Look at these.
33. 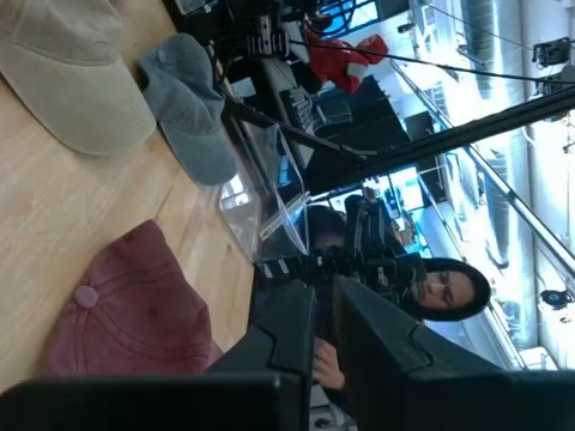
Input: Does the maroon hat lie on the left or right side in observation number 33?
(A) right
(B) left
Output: B
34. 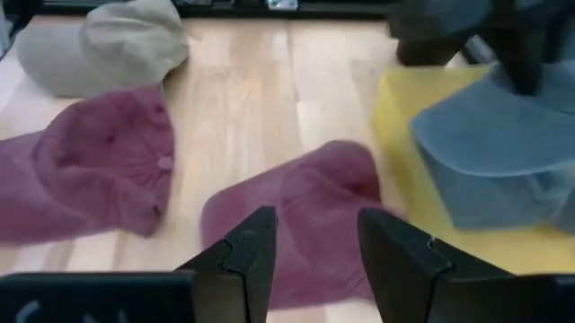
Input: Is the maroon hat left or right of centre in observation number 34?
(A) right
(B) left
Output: B
